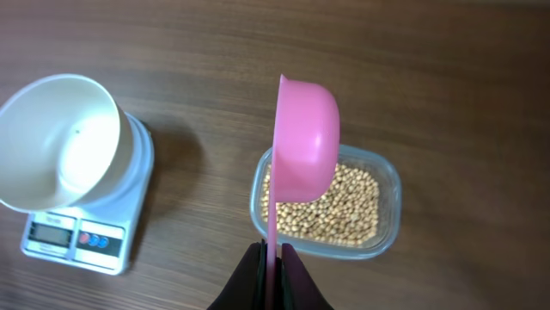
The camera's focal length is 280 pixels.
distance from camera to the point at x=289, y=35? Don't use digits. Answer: forty-five centimetres
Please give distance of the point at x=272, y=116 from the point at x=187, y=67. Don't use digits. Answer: seventeen centimetres
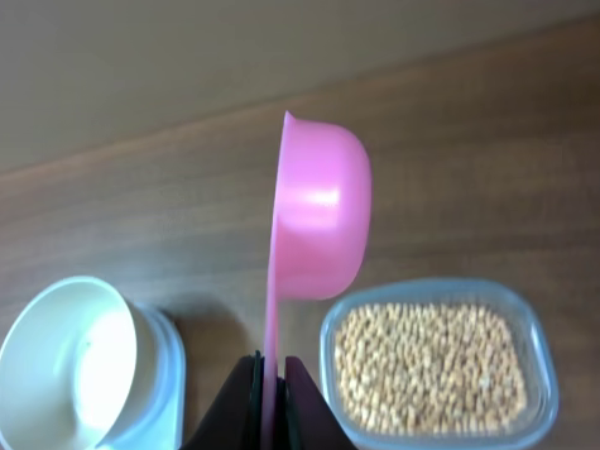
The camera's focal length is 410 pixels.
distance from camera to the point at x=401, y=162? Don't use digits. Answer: forty-six centimetres
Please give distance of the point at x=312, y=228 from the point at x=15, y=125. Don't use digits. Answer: sixty-three centimetres
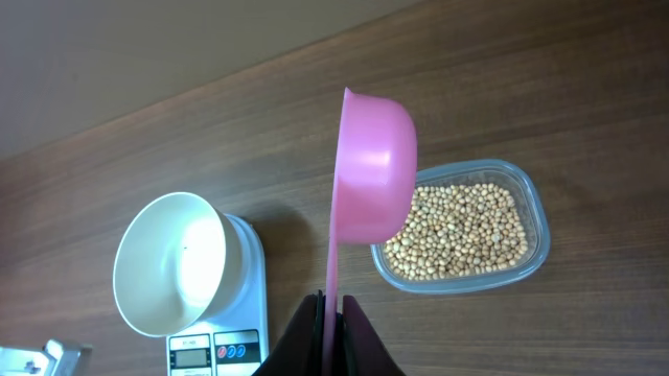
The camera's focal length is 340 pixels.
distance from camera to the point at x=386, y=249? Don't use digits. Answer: thirty-four centimetres
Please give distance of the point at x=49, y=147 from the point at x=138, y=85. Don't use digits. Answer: thirty-two centimetres
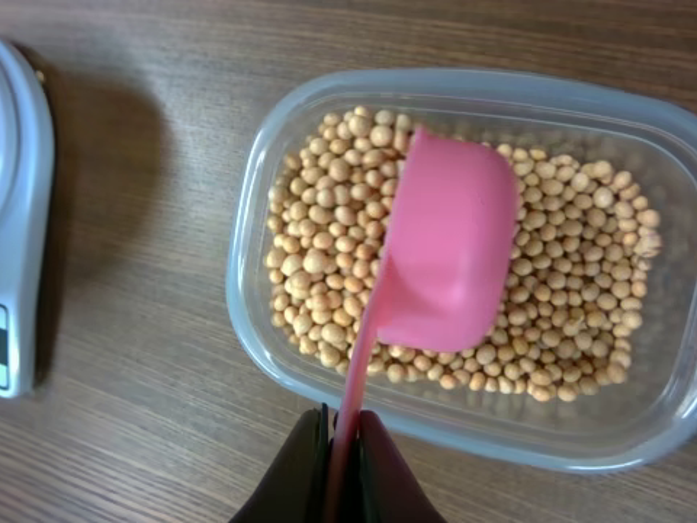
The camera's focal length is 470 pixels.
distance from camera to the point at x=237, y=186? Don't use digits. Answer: twenty-five centimetres
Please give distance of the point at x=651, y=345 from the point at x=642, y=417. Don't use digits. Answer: three centimetres
